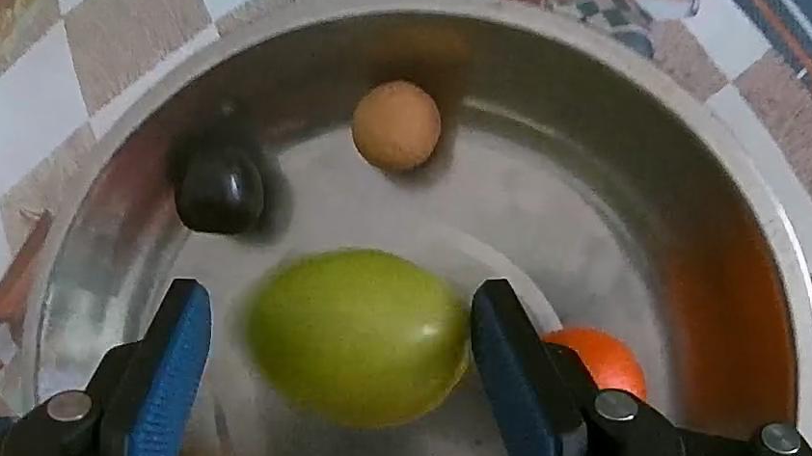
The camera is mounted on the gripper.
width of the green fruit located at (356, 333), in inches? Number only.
1.7
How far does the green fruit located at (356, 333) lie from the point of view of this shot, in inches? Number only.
4.1
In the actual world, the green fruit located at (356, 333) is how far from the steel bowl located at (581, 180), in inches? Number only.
3.4
